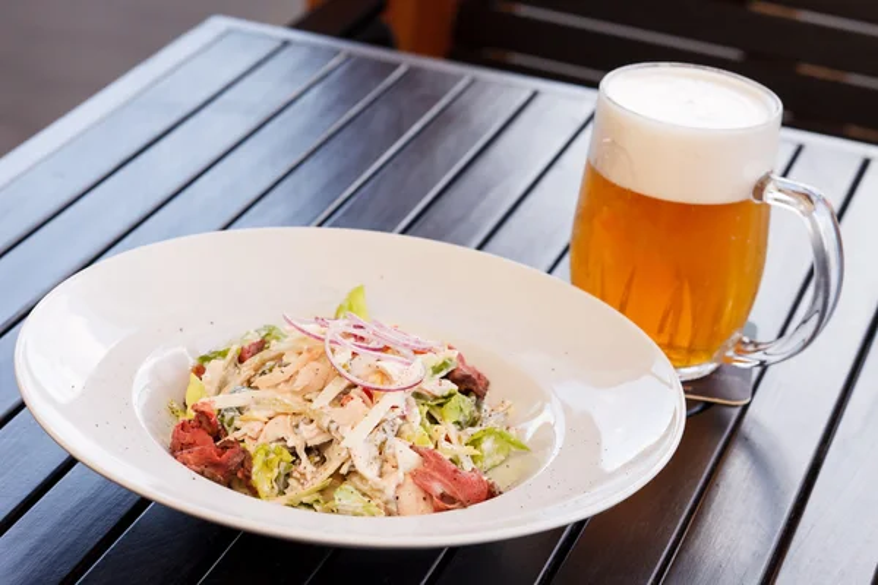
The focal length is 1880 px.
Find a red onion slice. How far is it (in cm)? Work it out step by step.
Location: (370, 383)
Edge pixels: (327, 356), (416, 385)
Size in the image = √((416 - 327)² + (385 - 356)²) = 94 px
Physical size ≈ 3.9 cm
Distance from the camera = focal length × physical size / size in the image = 1880 × 3.9 / 94 = 78.0 cm
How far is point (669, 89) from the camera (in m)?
0.900
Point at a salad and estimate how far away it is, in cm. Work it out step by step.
Location: (344, 419)
Edge pixels: (171, 404), (520, 439)
Size in the image = √((520 - 171)² + (439 - 404)²) = 351 px
Physical size ≈ 14.4 cm
Distance from the camera = focal length × physical size / size in the image = 1880 × 14.4 / 351 = 77.1 cm
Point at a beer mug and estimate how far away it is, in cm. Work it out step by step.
Location: (694, 215)
Edge pixels: (647, 63), (741, 364)
Size in the image = √((741 - 647)² + (364 - 63)²) = 315 px
Physical size ≈ 14.7 cm
Distance from the camera = focal length × physical size / size in the image = 1880 × 14.7 / 315 = 87.7 cm
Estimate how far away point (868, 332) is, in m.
0.966
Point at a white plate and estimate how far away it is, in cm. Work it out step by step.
Location: (413, 287)
Edge pixels: (21, 340), (682, 404)
Size in the image = √((682 - 21)² + (404 - 340)²) = 664 px
Physical size ≈ 28.8 cm
Distance from the camera = focal length × physical size / size in the image = 1880 × 28.8 / 664 = 81.5 cm
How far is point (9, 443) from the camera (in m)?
0.804
